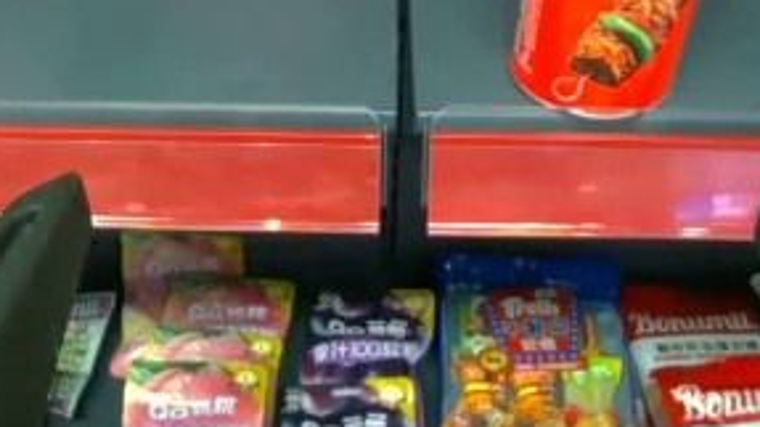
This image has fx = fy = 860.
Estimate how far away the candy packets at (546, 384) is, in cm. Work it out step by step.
Actual size ≈ 15.1 cm
Endpoints: (447, 381), (635, 388)
Size in pixels = √((635 - 447)² + (388 - 381)²) = 188 px
Depth = focal length × actual size / size in pixels = 860 × 15.1 / 188 = 69.1 cm
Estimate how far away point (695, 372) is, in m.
0.695
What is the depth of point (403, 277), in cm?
77.9
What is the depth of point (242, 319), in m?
0.744
